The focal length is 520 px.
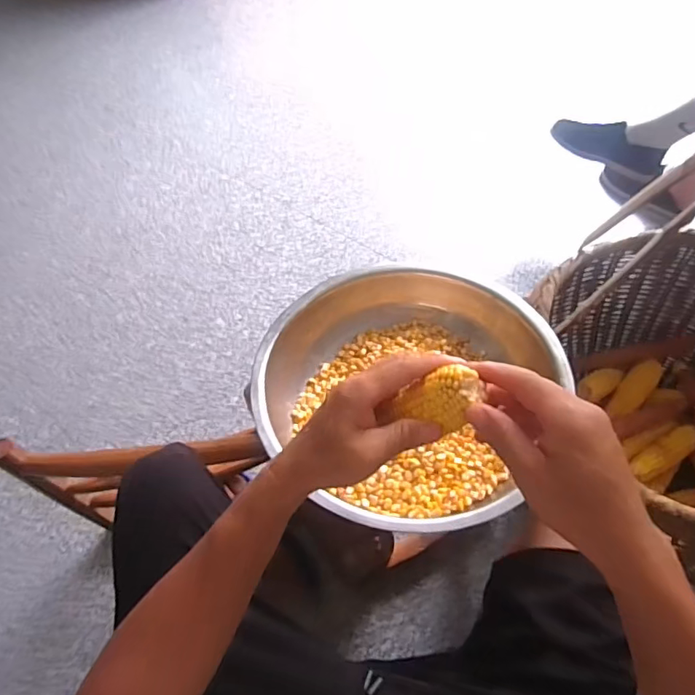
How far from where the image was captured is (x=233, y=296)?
1.264 m

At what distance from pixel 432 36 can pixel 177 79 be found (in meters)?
0.853

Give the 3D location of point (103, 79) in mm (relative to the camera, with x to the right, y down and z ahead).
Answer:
(-853, -935, 1827)

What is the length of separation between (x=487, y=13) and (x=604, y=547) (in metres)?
1.902

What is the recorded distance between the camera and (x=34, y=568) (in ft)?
3.137

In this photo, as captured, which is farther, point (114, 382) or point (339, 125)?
point (339, 125)

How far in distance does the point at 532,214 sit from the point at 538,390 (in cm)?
110.8

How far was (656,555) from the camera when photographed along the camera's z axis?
316 millimetres

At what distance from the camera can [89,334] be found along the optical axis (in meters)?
1.235

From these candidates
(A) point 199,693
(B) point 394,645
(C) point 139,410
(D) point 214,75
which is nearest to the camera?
(A) point 199,693

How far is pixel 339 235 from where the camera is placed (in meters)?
1.335

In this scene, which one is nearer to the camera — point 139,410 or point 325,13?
point 139,410

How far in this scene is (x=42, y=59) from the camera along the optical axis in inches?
80.17

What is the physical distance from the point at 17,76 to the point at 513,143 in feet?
5.928

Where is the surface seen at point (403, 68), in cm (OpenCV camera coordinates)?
(18.0, -89.1, 166.9)

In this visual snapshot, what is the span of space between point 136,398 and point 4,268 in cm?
58.4

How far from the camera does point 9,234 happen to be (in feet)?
4.617

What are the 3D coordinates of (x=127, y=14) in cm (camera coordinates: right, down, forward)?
(-88.0, -132.8, 208.9)

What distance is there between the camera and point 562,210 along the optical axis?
132.2cm

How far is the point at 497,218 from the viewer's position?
1341 mm

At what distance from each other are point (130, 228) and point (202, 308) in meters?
0.351

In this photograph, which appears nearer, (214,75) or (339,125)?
(339,125)

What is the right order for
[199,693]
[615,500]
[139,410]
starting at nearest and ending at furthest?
[615,500] → [199,693] → [139,410]
